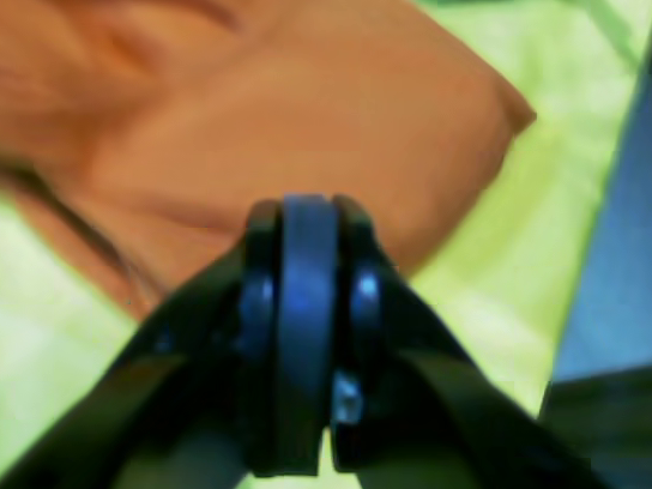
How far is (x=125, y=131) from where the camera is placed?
0.226 metres

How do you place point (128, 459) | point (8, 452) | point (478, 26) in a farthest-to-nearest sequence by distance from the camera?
point (478, 26)
point (8, 452)
point (128, 459)

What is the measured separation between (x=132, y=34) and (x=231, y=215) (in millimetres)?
77

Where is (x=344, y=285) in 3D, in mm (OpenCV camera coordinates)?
(3, 7, 101)

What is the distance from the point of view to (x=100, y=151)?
8.70 inches

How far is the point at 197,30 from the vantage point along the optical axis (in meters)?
0.243

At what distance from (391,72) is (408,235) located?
0.064 meters

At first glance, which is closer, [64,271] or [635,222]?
[64,271]

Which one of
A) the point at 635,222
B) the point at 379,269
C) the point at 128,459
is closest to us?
the point at 128,459

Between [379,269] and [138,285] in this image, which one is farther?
[138,285]

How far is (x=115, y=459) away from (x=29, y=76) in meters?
0.183

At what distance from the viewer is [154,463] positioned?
0.239 feet

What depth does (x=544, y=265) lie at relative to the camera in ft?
0.950

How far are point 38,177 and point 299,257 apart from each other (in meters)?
0.155

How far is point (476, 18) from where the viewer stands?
32.1 cm

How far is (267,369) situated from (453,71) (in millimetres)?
185

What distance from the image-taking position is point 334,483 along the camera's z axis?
0.222 m

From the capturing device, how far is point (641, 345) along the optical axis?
131.6cm

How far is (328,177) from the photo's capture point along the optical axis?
23.5 centimetres

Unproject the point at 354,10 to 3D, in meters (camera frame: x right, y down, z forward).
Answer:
(0.011, -0.091, 0.261)

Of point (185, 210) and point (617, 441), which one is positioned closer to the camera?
point (185, 210)

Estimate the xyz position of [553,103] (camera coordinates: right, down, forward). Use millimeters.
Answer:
(109, -67, 324)
